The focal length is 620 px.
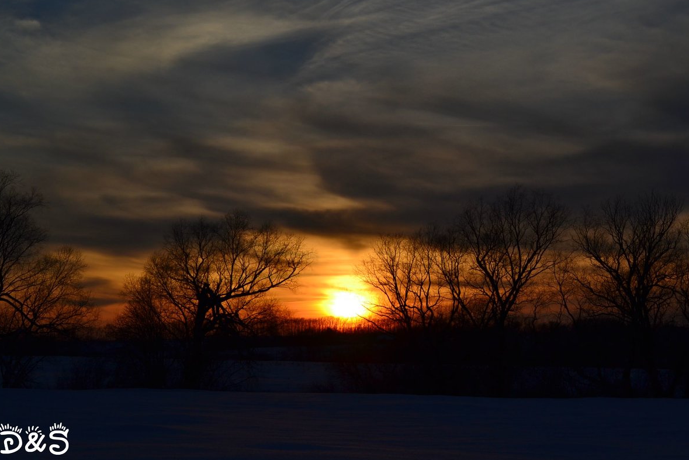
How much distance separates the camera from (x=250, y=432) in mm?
8736

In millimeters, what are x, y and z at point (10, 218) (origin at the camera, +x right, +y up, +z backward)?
(-20173, 718, -37146)

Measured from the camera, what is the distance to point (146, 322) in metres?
37.8

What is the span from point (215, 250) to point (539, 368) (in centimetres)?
2189

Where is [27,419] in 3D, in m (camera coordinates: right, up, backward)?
(-4.79, -2.86, -9.31)

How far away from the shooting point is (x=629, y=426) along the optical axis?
1006cm

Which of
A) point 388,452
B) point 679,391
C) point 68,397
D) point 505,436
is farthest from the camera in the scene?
point 679,391

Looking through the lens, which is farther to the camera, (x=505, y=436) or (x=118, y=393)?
(x=118, y=393)

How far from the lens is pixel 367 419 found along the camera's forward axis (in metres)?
11.1

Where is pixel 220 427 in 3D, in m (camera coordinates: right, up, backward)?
(-1.89, -3.00, -9.35)

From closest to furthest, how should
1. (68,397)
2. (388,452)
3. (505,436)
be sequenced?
(388,452), (505,436), (68,397)

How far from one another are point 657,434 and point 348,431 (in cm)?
462

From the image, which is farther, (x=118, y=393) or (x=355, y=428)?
(x=118, y=393)

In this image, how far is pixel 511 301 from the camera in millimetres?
38102

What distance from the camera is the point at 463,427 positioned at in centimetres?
1013

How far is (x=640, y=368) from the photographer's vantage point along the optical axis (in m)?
35.2

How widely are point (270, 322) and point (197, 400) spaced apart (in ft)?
80.7

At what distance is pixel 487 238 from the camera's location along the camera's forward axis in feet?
133

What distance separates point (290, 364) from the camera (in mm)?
58883

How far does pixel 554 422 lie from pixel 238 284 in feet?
98.1

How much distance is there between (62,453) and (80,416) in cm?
372

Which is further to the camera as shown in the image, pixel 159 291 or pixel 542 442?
pixel 159 291

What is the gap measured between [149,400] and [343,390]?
90.9 feet
